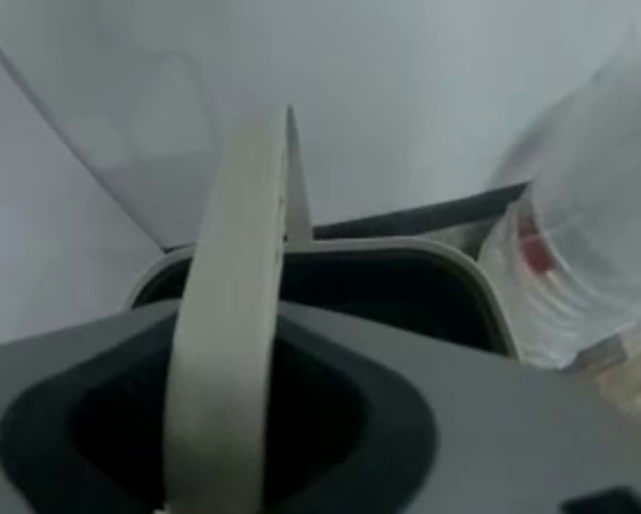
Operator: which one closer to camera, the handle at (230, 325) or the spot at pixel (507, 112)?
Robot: The handle at (230, 325) is in front.
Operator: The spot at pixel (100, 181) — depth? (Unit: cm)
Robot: It's 43 cm away.
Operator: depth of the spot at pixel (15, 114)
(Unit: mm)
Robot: 245 mm, roughly.
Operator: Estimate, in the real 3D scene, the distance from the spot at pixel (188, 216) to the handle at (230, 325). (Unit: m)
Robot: About 0.52 m, straight-line.
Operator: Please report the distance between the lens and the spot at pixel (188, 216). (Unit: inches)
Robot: Roughly 22 in.
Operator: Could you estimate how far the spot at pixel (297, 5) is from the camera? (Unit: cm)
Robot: I'd estimate 26 cm.
